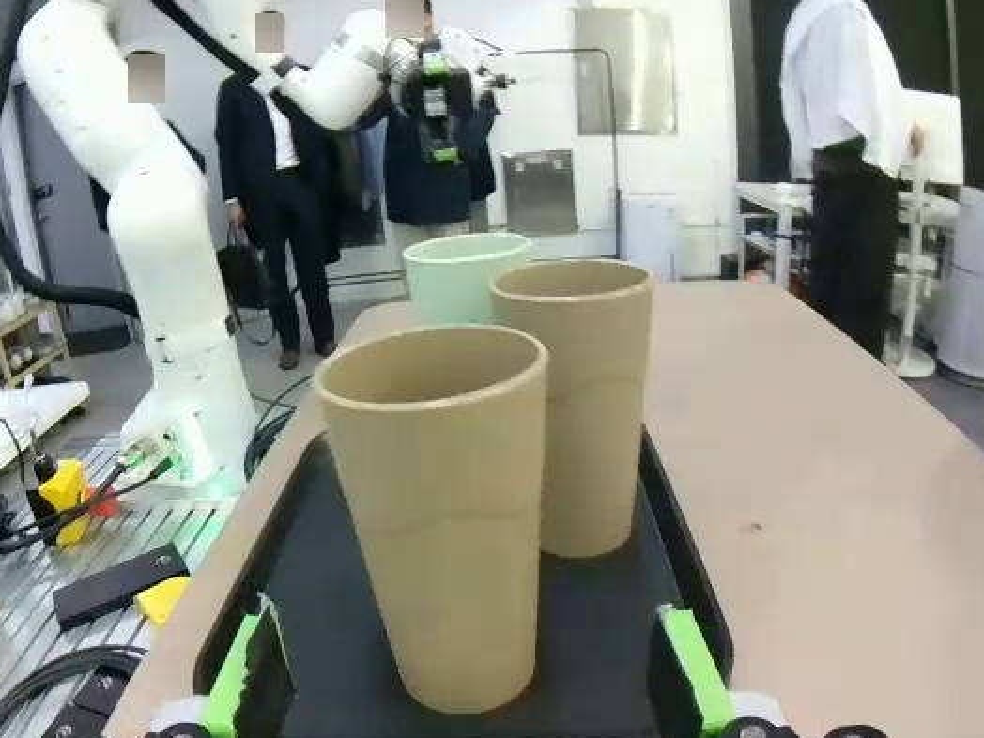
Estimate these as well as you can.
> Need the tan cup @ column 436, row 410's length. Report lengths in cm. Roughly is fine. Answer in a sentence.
It's 17 cm long.
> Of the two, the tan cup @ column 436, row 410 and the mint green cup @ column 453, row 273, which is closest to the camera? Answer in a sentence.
That's the tan cup.
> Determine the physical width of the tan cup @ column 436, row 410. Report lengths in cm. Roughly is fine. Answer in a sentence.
I'd say 7 cm.
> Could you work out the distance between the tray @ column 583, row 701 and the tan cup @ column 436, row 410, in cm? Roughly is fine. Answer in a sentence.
I'd say 16 cm.
